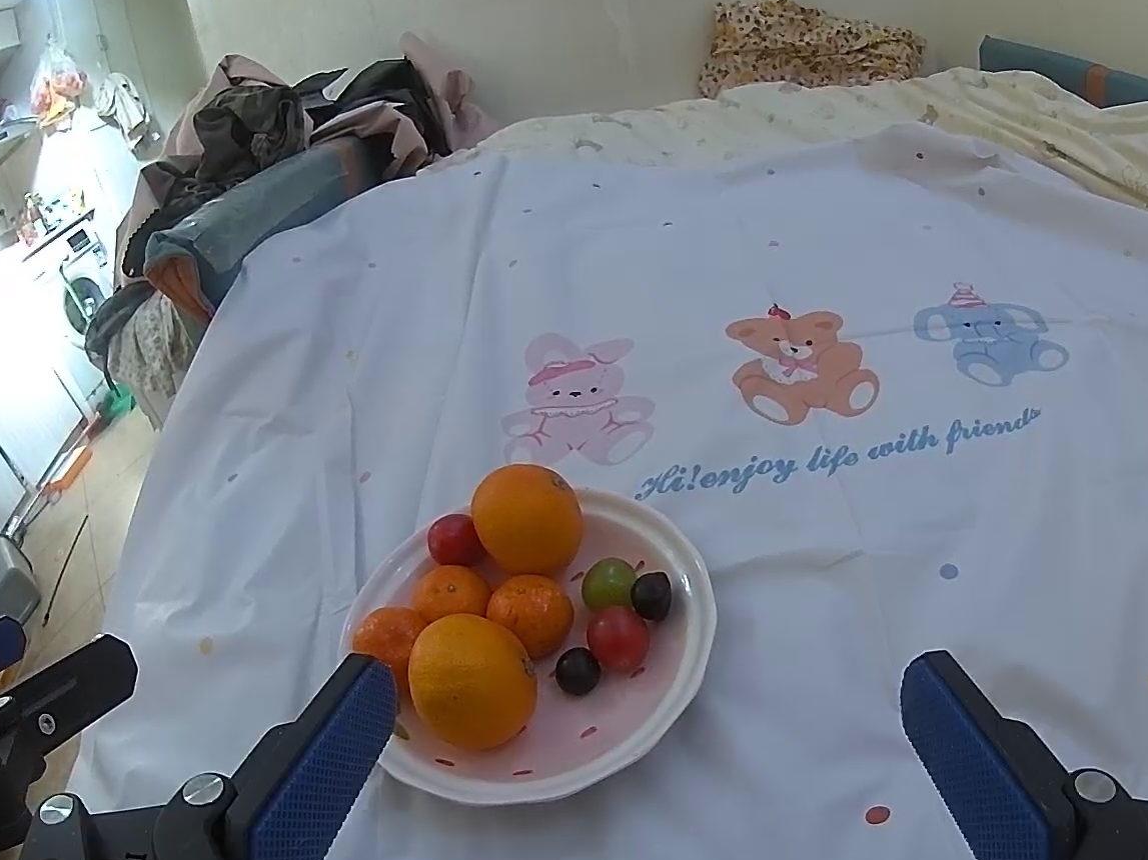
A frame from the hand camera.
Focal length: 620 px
Input: is the large orange at 524,506 less than 10 centimeters across
Write 1 for yes and 0 for no.
Output: 1
Input: Which way in the image, up or down, should the robot move the large orange at 524,506 to put it at the pink plate at 575,741?
Output: Down
Input: Could you work out how the pink plate at 575,741 must move to reach the green fruit at 609,583, in terms of the camera's left/right, up/down and forward/back?
Output: 1.4 centimeters to the right, 6.8 centimeters up and 4.6 centimeters forward
